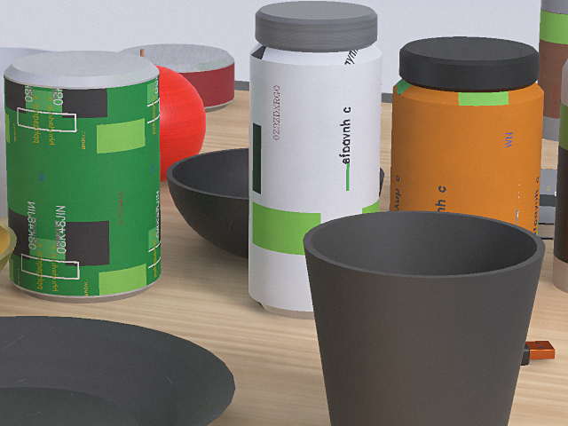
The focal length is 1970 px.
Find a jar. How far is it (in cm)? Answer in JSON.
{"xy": [468, 129], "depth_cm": 90.1}
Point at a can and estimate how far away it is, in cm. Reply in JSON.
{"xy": [83, 175], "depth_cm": 92.0}
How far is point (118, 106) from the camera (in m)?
0.917
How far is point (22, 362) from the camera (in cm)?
82.9
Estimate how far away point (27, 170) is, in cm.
92.7
